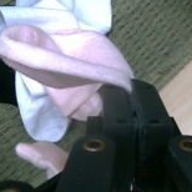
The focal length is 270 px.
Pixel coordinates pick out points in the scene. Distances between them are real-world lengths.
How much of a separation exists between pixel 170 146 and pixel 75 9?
29.6 centimetres

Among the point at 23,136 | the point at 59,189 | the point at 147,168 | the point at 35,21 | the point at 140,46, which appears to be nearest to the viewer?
the point at 59,189

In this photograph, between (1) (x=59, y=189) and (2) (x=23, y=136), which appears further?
(2) (x=23, y=136)

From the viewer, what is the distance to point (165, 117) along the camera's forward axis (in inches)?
3.30

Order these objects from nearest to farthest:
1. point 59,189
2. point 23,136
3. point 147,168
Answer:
point 59,189
point 147,168
point 23,136

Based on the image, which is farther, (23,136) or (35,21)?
(23,136)

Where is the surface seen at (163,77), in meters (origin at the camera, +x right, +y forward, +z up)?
(0.062, 0.245, 0.017)

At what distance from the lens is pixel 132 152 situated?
0.083 metres

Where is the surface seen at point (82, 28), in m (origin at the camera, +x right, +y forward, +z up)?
(-0.016, 0.323, 0.082)

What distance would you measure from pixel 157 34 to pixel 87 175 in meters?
0.339

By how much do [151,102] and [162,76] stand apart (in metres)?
0.160

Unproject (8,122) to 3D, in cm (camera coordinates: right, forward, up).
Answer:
(-10.4, 32.3, -3.1)

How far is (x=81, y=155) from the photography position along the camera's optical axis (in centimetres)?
6.9

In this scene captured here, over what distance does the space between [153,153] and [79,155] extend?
2.6 centimetres

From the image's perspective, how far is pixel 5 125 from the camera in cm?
32.2

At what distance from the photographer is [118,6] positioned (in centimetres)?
36.3

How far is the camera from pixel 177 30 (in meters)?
0.378

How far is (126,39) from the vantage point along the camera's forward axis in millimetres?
361

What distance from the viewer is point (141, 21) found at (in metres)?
0.368

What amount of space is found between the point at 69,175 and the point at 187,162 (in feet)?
0.093

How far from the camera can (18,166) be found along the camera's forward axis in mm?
322

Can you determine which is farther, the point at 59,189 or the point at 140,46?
the point at 140,46

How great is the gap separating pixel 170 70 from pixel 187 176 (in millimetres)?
198
